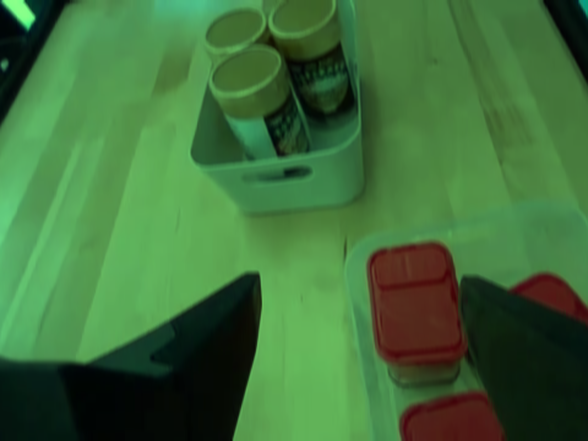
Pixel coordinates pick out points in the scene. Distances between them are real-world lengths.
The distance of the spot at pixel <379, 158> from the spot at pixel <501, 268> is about 5.8 inches.
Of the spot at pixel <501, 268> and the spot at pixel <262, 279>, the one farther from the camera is the spot at pixel <262, 279>.
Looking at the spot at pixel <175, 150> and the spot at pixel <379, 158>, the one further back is the spot at pixel <175, 150>.
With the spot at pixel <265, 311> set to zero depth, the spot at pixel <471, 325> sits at -9.0 inches.
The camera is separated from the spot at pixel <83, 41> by 25.4 inches.
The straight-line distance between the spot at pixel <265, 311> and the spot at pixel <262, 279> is 1.1 inches.
